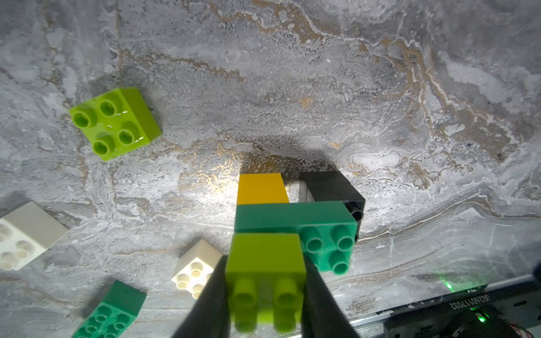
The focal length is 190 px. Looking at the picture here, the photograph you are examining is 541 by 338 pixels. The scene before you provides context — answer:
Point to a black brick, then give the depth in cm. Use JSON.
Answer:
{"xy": [330, 185], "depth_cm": 13.1}

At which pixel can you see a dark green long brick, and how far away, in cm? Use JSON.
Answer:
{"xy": [322, 231], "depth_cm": 8.8}

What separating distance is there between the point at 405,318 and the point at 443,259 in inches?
3.22

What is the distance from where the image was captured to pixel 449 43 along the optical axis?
0.121 metres

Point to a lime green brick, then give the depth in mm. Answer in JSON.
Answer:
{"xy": [265, 263], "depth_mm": 71}

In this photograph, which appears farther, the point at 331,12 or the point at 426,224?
the point at 426,224

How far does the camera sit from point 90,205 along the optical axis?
146 mm

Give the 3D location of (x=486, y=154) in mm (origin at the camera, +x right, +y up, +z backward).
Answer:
(174, 6, -151)

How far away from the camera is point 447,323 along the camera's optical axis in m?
0.216

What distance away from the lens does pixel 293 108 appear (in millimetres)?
129

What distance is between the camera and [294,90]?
0.125 meters

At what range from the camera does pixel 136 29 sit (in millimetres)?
109

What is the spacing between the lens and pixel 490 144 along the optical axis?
0.485ft

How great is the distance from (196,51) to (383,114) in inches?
5.13

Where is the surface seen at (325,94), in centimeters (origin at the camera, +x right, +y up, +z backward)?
(3.9, 4.3, -12.7)

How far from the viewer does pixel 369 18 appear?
11.3cm

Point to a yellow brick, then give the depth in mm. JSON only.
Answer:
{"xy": [261, 189], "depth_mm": 120}

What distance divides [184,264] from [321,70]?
0.558 ft

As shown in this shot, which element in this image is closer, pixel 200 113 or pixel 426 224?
pixel 200 113

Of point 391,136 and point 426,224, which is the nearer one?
point 391,136

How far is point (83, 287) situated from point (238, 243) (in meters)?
0.200
